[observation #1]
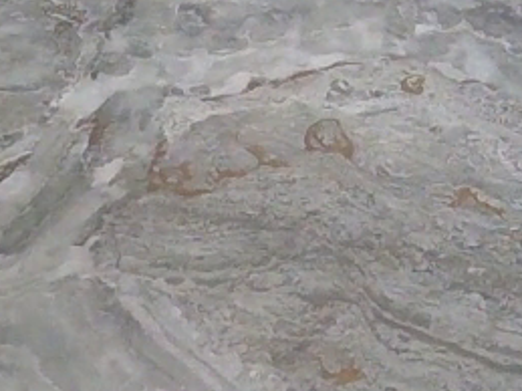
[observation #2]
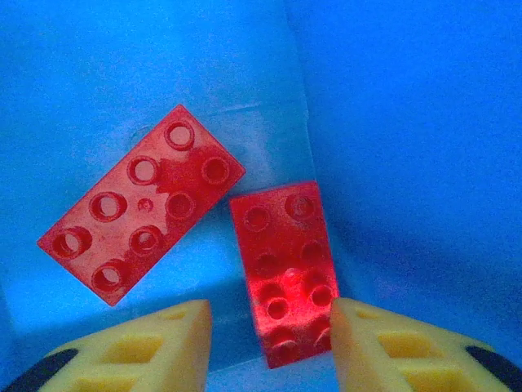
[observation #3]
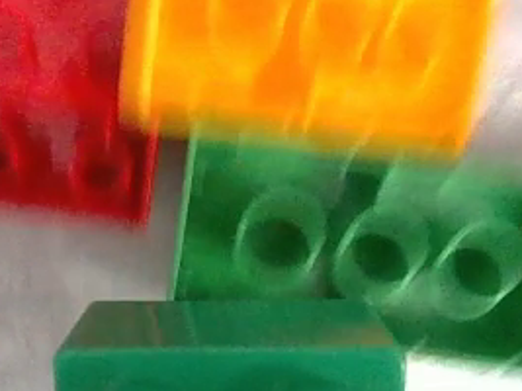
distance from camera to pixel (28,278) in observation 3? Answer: 5.3 inches
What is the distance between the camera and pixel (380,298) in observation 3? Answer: 4.8 inches
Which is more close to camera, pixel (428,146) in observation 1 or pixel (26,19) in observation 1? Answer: pixel (428,146) in observation 1
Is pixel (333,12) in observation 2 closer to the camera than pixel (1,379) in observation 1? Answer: yes
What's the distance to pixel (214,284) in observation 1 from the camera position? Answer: 7.4 inches
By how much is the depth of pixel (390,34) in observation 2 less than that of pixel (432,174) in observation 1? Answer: 5.3 inches
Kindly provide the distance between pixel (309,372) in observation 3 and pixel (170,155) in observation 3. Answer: 2.9 inches
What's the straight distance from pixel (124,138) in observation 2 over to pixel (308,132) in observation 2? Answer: 2.8 inches
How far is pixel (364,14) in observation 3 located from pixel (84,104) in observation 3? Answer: 1.7 inches
